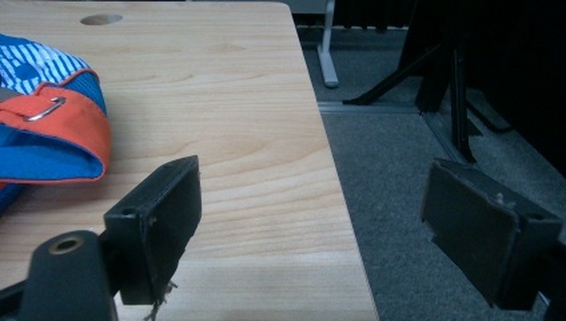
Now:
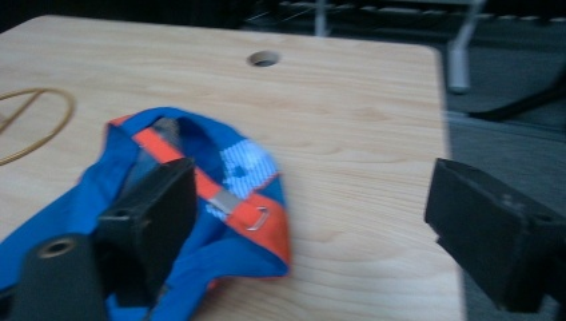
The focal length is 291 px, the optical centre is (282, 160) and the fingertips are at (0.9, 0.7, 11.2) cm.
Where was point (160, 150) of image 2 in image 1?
out of view
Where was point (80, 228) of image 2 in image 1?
out of view
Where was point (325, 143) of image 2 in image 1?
[174, 73]
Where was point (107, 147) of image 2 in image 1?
out of view
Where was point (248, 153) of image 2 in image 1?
[42, 49]
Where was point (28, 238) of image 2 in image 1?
out of view
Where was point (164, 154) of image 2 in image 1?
out of view
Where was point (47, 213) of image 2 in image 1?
out of view
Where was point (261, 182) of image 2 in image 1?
[61, 79]
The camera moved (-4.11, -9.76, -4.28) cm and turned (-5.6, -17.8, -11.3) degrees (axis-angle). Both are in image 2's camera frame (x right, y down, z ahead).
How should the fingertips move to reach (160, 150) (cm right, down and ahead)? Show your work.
Same point in image 1: out of view, so can't triangulate
Estimated depth ≈ 24.4 cm
Right of the camera = (x - centre x) · depth / focal length = (160 - 282) · 24.4 / 291 = -10.2 cm
Down from the camera = (y - centre y) · depth / focal length = (150 - 160) · 24.4 / 291 = -0.8 cm
From the fingertips = (right, down, depth) - fingertips = (-10.2, -0.8, 24.4) - (0.9, 0.7, 11.2) = (-11.1, -1.5, 13.2) cm
If I closed now, would that point be between the fingertips? no
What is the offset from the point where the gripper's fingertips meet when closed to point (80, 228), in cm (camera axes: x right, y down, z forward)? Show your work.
Same point in image 1: out of view, so can't triangulate
Estimated depth ≈ 24.2 cm
Right of the camera ≈ -17.0 cm
Down from the camera ≈ 5.7 cm
From the fingertips = (right, down, depth) - fingertips = (-17.0, 5.7, 24.2) - (0.9, 0.7, 11.2) = (-17.9, 5.0, 13.0) cm
If I closed now, would that point be between the fingertips? no
